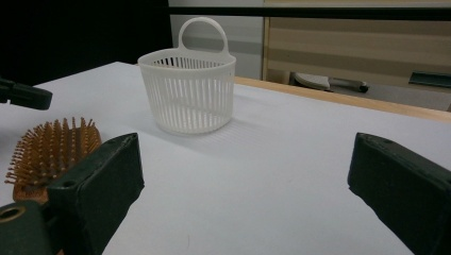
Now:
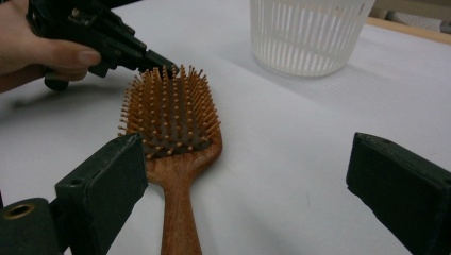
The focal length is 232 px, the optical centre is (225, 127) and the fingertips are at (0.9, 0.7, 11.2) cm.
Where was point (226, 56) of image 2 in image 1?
[131, 123]
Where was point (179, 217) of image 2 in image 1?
out of view
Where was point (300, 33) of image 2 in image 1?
[192, 97]
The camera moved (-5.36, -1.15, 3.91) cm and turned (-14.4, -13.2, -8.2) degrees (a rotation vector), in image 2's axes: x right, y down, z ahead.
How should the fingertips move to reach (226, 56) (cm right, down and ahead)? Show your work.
In image 1: (131, 123)
Lens distortion: small
Corrected for the turn = (131, 123) rotated by (14.4, 13.2, 8.2) degrees = (192, 56)
Shift in x = 192 - 226 = -34 px
Pixels from centre = 192 - 225 = -33 px
Depth = (focal length * move right - pixels from centre * move ahead) / shift = (232 * (-5.36) - (-33) * 3.91) / (-34) = (-1243.52 - (-129.03)) / (-34) = -1114.49 / (-34) = 32.8 cm
Right of the camera = (x - centre x) * depth / focal length = (226 - 225) * 32.8 / 232 = 0.1 cm
Down from the camera = (y - centre y) * depth / focal length = (56 - 127) * 32.8 / 232 = -10.0 cm
Offset = (right, down, depth) - fingertips = (0.1, -10.0, 32.8) - (0.9, 0.7, 11.2) = (-0.8, -10.7, 21.6) cm
Is that point where the fingertips would close? no
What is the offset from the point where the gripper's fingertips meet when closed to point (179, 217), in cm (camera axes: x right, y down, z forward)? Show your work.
In image 1: out of view, so can't triangulate
Depth: about 14.6 cm
Right of the camera = (x - centre x) * depth / focal length = (179 - 225) * 14.6 / 232 = -2.9 cm
Down from the camera = (y - centre y) * depth / focal length = (217 - 127) * 14.6 / 232 = 5.7 cm
Offset = (right, down, depth) - fingertips = (-2.9, 5.7, 14.6) - (0.9, 0.7, 11.2) = (-3.8, 5.0, 3.4) cm
Is that point where the fingertips would close? no
